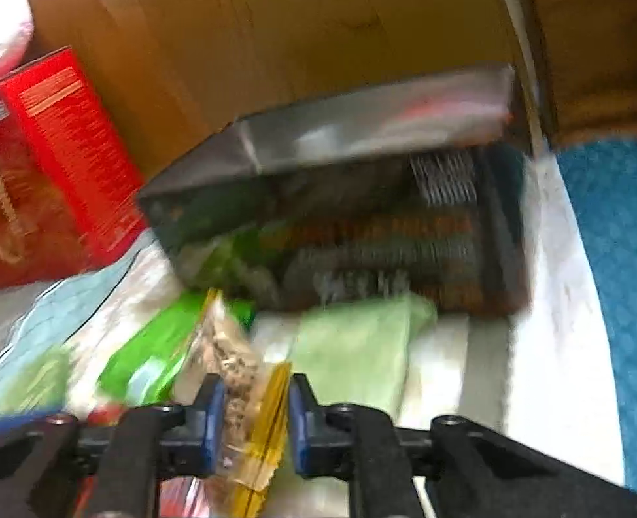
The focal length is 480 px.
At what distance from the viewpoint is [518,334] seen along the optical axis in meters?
0.190

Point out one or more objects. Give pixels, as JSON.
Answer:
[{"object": "yellow-edged nut packet", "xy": [246, 406]}]

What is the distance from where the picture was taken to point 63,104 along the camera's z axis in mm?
379

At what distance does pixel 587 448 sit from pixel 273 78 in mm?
345

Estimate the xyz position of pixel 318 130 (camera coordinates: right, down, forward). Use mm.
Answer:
(1, -84, 312)

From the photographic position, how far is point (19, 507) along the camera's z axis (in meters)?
0.051

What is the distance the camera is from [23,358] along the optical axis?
31.5cm

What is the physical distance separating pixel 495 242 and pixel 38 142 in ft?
1.180

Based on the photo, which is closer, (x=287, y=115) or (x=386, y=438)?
(x=386, y=438)

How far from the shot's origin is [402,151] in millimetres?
180

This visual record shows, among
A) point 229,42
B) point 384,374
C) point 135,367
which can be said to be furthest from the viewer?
point 229,42

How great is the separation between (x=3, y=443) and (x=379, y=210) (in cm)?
16.2

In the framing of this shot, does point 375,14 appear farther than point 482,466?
Yes

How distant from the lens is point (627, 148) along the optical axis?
25.6 centimetres

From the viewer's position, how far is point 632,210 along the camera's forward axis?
212 mm

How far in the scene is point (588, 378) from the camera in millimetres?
150

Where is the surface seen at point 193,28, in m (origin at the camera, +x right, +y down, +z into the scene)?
(-0.099, -0.192, 0.362)

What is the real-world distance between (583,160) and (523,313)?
136 millimetres
